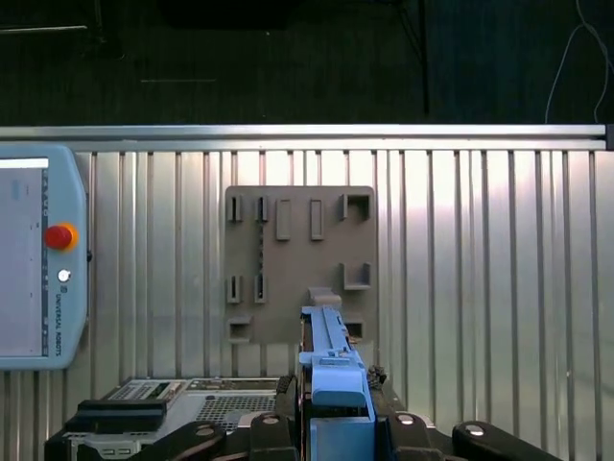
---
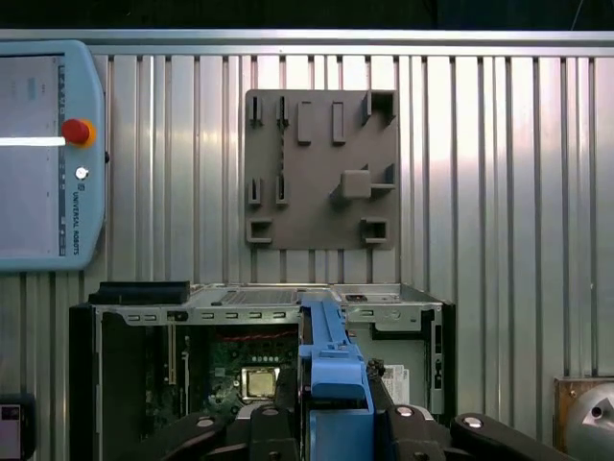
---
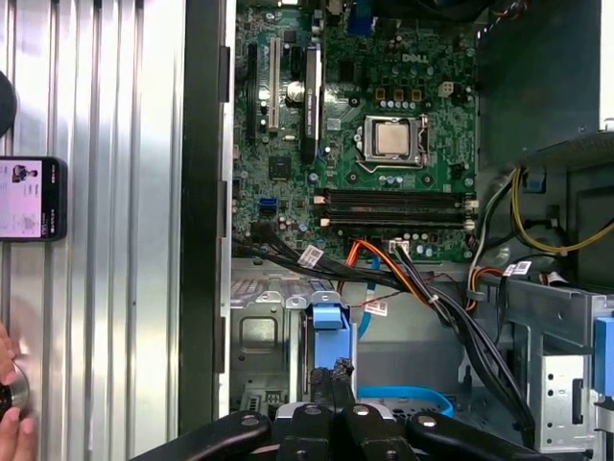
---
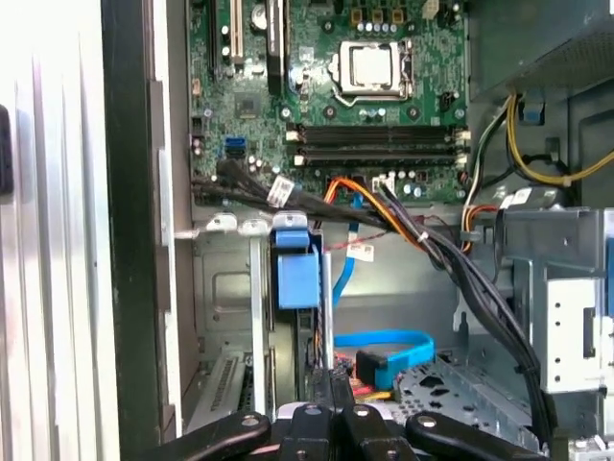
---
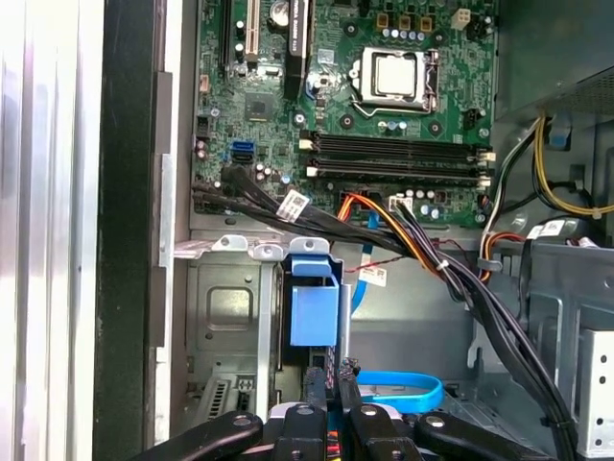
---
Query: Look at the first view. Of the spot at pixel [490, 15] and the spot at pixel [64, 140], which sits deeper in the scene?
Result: The spot at pixel [490, 15]
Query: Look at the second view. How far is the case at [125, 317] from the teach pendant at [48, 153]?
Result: 27.9 cm
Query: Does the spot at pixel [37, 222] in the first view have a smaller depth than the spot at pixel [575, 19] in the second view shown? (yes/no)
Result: Yes
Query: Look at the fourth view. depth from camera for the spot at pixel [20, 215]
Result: 33.2 cm
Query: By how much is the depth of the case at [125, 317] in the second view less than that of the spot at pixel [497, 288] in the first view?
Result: 19.3 cm
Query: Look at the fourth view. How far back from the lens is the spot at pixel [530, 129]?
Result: 35.9 cm
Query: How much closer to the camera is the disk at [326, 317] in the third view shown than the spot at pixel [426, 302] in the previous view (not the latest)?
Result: 14.2 cm
